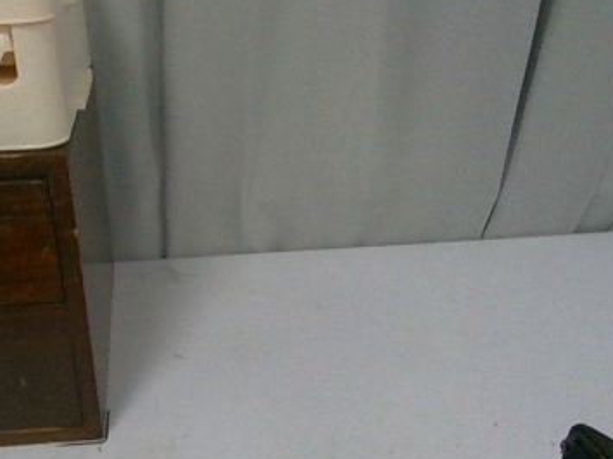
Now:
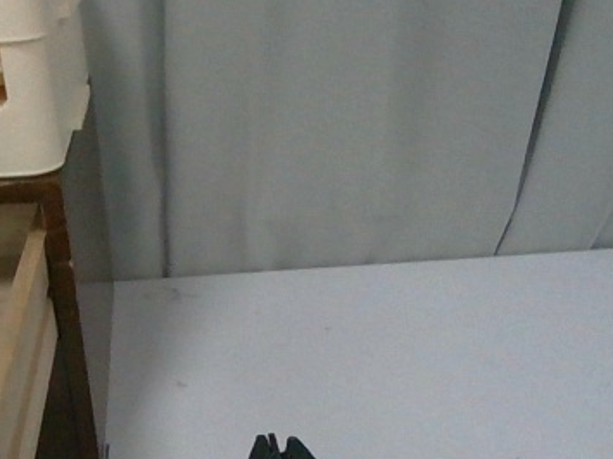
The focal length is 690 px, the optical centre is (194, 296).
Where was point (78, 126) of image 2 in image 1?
[82, 106]
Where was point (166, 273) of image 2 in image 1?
[164, 254]
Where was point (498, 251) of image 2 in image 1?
[483, 234]
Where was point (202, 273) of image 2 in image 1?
[199, 255]
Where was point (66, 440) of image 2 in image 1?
[69, 403]
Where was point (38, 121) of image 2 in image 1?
[46, 98]
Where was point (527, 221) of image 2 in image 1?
[511, 206]
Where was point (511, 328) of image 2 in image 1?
[494, 307]
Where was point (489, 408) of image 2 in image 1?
[470, 379]
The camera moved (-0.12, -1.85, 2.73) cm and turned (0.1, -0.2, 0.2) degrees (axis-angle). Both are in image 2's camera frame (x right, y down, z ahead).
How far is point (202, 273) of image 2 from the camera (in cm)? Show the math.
Match in image 1: (199, 255)
Lens distortion: small
With the camera's turn undone = (199, 255) rotated by (-0.1, 0.2, -0.2) degrees = (201, 256)
Shift in y = 256 − 273 = -17 px
Pixels from centre = 256 − 296 = -40 px
Depth = (focal length × move down − pixels from centre × move ahead) ÷ shift = (690 × (-1.85) − (-40) × 2.73) ÷ (-17) = (-1276.5 − (-109.2)) ÷ (-17) = -1167.3 ÷ (-17) = 68.7 cm
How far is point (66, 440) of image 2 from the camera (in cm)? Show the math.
Match in image 1: (69, 403)
Lens distortion: small
With the camera's turn undone = (69, 403) rotated by (-0.1, 0.2, -0.2) degrees = (72, 405)
Shift in y = 405 − 440 = -35 px
Pixels from centre = 405 − 296 = 109 px
Depth = (focal length × move down − pixels from centre × move ahead) ÷ shift = (690 × (-1.85) − 109 × 2.73) ÷ (-35) = (-1276.5 − 297.57) ÷ (-35) = -1574.07 ÷ (-35) = 45.0 cm
